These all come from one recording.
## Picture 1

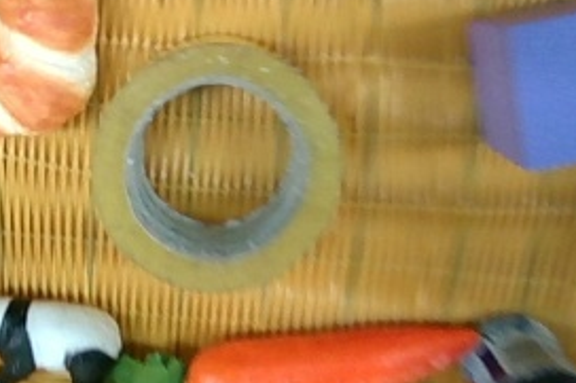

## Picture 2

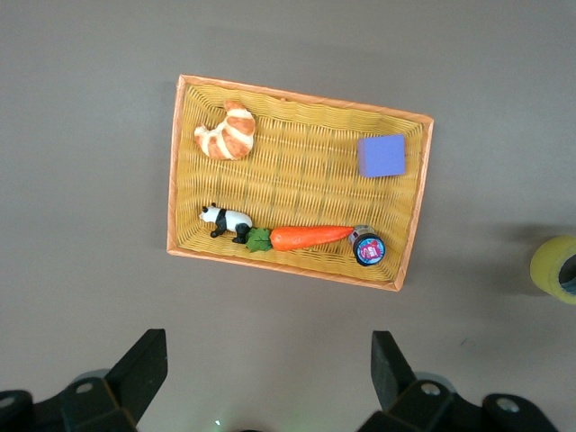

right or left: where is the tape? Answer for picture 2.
Right.

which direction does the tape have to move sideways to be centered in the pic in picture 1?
Right.

